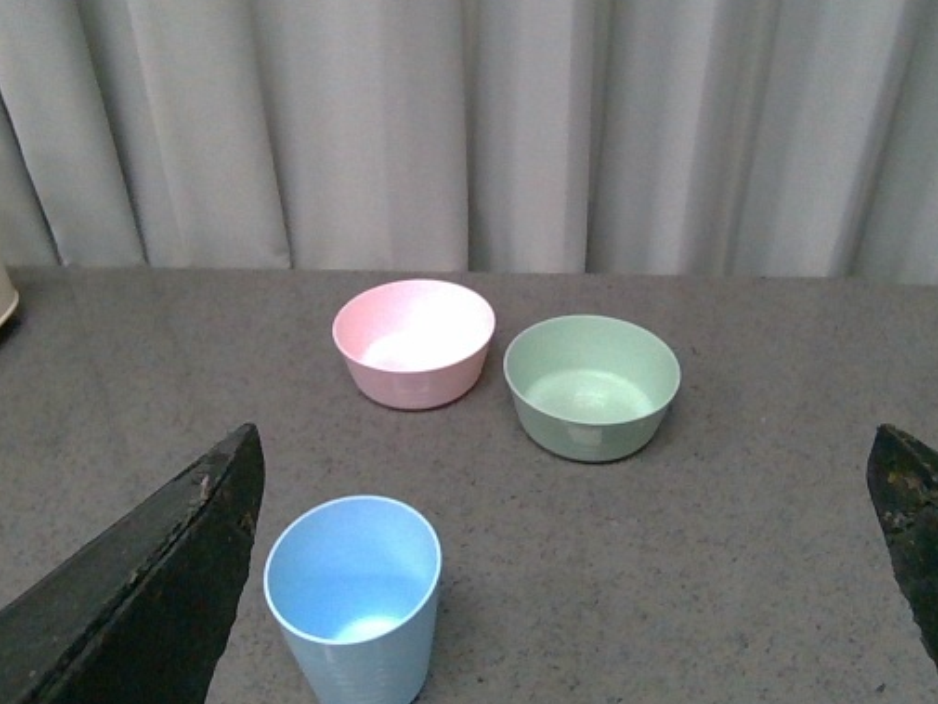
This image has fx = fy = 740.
Question: Choose up or down. In the frame, which way is the free blue cup from the green round plastic bowl at (593, 379)?
A) up
B) down
Answer: B)

Question: Is the green round plastic bowl at (593, 379) skinnier than 0.3 m?
A) No
B) Yes
Answer: B)

Question: hey, in this photo is the green round plastic bowl at (593, 379) on the left or right side of the free blue cup?
A) right
B) left
Answer: A)

Question: Is the pink round plastic bowl at (411, 338) less than 0.2 m wide from edge to edge?
A) Yes
B) No
Answer: A)

Question: Could you work out how the green round plastic bowl at (593, 379) must move to reach the pink round plastic bowl at (411, 338), in terms of the camera's left/right, up/down and forward/back?
A) 0.141 m left, 0.026 m down, 0.050 m forward
B) 0.141 m right, 0.026 m up, 0.050 m forward
C) 0.141 m right, 0.026 m down, 0.050 m forward
D) 0.141 m left, 0.026 m up, 0.050 m forward
Answer: D)

